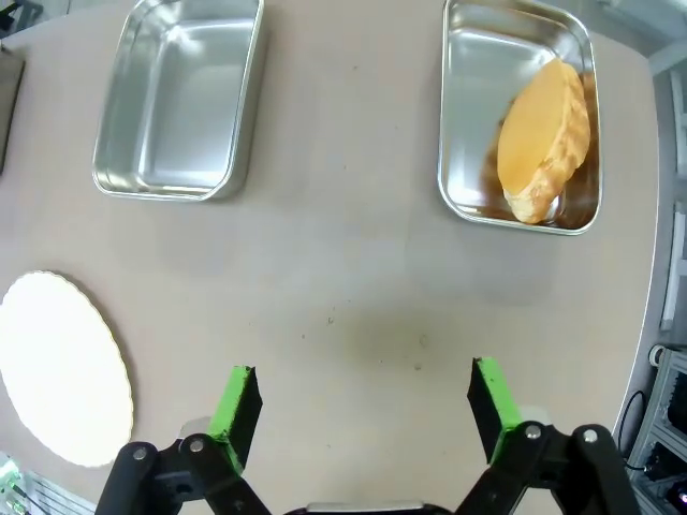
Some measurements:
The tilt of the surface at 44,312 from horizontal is 4°.
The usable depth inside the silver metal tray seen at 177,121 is 54 mm.
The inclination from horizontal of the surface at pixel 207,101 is 1°.
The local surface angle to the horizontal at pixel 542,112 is 63°.
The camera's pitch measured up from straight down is 5°.
